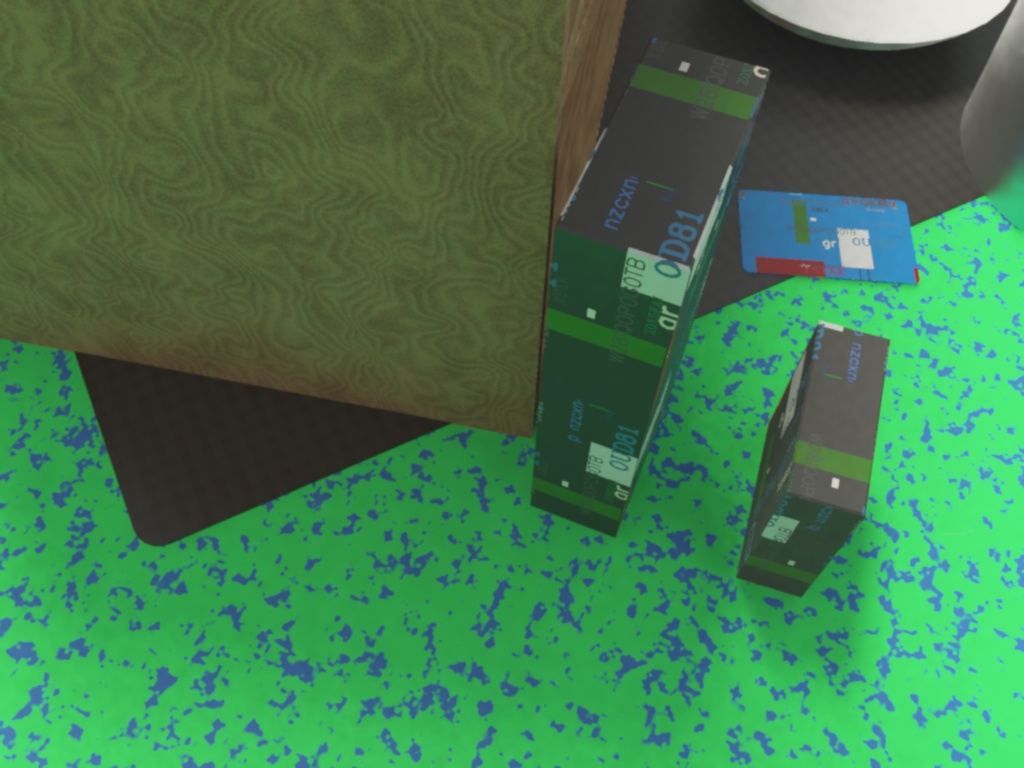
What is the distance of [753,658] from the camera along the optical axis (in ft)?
1.241

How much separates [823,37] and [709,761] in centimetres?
37.8

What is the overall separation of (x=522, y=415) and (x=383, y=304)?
83 millimetres

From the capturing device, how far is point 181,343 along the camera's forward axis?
0.419 metres

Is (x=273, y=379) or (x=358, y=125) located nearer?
(x=358, y=125)

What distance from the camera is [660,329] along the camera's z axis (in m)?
0.277

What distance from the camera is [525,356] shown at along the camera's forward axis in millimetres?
374

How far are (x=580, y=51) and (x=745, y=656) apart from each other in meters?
0.330

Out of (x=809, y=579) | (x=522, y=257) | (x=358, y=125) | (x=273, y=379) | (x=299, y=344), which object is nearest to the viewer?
(x=358, y=125)

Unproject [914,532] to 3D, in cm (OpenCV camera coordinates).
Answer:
(16.8, 6.2, 40.8)

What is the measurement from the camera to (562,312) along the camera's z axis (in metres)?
0.289

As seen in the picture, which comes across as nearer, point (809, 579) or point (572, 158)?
point (809, 579)

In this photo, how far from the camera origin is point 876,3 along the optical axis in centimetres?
58.2

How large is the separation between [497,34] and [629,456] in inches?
6.05

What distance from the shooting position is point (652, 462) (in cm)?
42.2

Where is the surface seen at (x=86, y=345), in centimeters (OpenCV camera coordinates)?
(-19.0, -1.7, 43.8)

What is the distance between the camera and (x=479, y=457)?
1.384 feet
